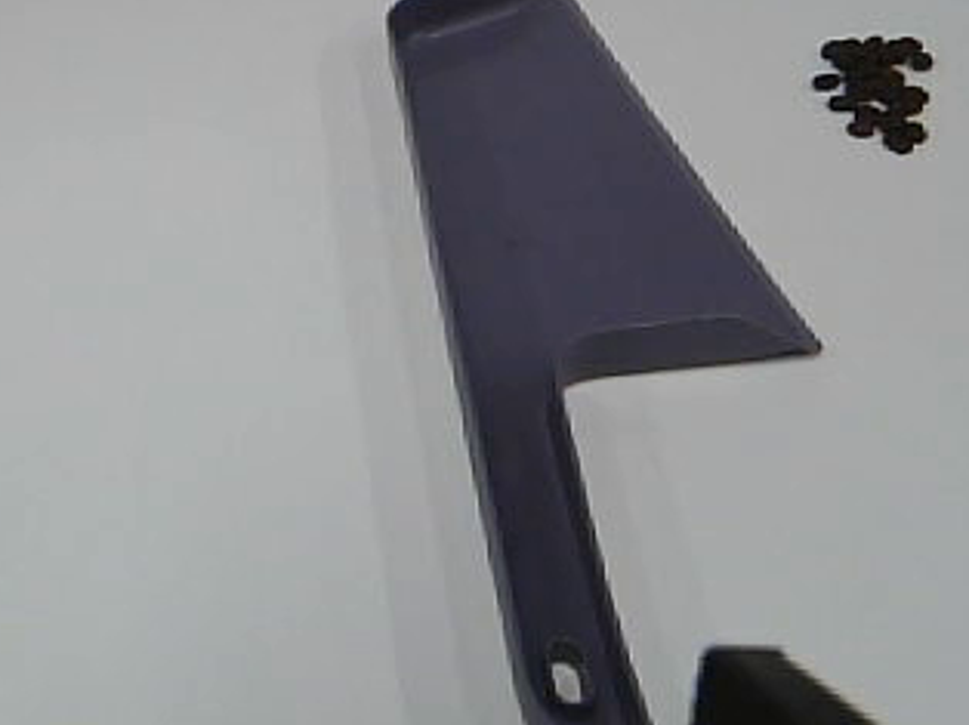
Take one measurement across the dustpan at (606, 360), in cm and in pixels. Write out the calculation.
True size ≈ 11.4 cm
Endpoints: (457, 390), (805, 321)
Size in the image = √((805 - 457)² + (390 - 321)²) = 355 px
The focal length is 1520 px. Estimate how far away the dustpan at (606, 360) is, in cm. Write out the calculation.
Depth = focal length · true size / size in the image = 1520 · 11.4 / 355 = 48.8 cm
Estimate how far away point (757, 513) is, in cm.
44.0
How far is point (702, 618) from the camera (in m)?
0.42
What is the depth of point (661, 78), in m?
0.57
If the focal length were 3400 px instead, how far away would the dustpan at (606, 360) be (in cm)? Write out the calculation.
Depth = focal length · true size / size in the image = 3400 · 11.4 / 355 = 109.2 cm
